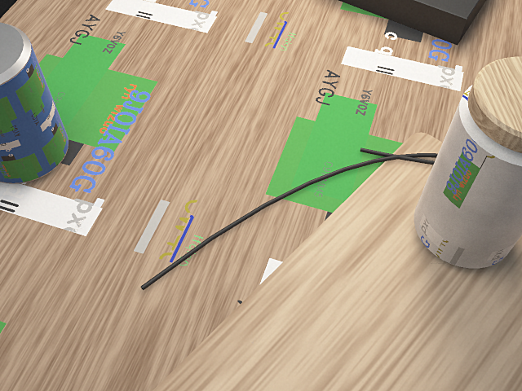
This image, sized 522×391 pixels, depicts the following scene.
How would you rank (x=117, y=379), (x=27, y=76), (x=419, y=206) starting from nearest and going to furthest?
(x=117, y=379), (x=27, y=76), (x=419, y=206)

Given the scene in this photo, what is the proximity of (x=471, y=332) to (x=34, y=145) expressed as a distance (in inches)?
13.85

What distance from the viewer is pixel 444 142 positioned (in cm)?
37.7

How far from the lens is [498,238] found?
1.271 feet

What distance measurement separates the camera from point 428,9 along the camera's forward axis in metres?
0.56

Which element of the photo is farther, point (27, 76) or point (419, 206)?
point (419, 206)

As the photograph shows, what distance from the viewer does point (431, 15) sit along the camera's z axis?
0.57m

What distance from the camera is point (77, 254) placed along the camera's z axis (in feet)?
1.42

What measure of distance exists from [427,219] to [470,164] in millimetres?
78

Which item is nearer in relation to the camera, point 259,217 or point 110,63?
point 259,217

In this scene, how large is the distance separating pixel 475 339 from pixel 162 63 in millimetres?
371

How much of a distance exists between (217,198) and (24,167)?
0.15 m

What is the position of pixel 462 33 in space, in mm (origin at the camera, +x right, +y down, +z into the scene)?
(199, -160, 566)

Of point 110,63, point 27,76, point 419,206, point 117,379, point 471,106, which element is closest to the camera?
point 471,106

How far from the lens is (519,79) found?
0.34 m

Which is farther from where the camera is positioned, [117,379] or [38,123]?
[38,123]

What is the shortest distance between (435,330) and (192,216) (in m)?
0.20

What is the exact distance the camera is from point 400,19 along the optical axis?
0.59 metres

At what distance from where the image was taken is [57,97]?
1.729 feet

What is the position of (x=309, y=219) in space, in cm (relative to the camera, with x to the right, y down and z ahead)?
(3.8, 1.9, 45.3)

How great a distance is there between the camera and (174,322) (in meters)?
0.40

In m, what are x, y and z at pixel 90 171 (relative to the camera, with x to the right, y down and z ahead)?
(-0.143, -0.020, 0.478)

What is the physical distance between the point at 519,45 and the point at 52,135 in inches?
17.98
